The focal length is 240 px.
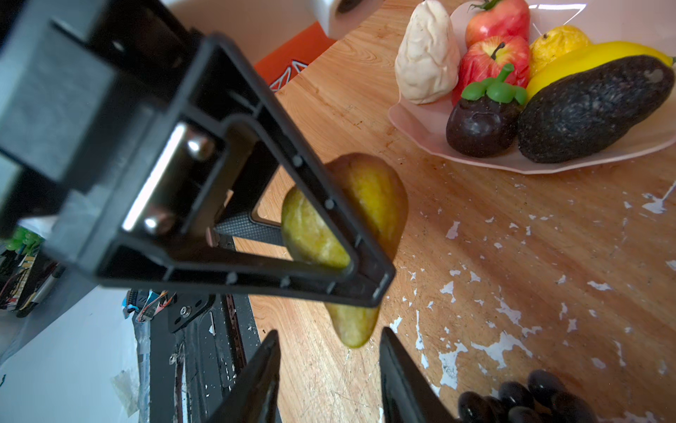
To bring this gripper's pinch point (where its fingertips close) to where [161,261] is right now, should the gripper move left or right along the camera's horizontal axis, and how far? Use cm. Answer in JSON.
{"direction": "left", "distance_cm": 4.6}

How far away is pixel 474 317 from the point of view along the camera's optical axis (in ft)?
0.644

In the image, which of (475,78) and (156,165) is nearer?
(156,165)

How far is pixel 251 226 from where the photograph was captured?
0.128 meters

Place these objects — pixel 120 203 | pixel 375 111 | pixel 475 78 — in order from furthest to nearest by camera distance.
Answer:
pixel 375 111 > pixel 475 78 > pixel 120 203

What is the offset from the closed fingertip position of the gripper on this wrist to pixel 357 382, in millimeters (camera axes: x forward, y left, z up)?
(111, -23, -93)

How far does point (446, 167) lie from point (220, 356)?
33.5 centimetres

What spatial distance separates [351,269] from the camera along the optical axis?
80 millimetres

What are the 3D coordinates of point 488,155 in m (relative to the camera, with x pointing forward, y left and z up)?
(0.219, -0.147, 0.044)

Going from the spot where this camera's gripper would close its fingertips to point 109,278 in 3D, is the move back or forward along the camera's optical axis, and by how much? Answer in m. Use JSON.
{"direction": "back", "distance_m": 0.035}

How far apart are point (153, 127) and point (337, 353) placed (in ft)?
0.746

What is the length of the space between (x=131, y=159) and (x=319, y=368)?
0.228 meters

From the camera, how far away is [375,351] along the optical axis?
0.697ft

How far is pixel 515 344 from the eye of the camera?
17.8cm

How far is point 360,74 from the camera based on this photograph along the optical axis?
0.446m

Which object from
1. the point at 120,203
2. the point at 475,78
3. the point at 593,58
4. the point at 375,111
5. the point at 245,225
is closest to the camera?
the point at 120,203

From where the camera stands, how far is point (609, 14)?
0.776 feet

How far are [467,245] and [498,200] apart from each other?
0.179ft

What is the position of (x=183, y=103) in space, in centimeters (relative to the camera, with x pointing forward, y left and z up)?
(6.0, 3.7, 2.4)

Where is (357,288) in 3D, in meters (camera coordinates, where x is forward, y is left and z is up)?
(0.082, -0.009, -0.027)

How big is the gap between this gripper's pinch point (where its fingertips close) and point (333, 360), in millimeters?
153

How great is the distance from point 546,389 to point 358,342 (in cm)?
13.6

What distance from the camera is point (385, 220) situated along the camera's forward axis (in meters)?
0.089

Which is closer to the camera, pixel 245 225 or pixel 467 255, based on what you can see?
pixel 245 225

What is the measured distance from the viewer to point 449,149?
0.250 meters

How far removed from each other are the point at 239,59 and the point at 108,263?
6.0cm

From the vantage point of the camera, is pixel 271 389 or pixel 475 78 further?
pixel 475 78
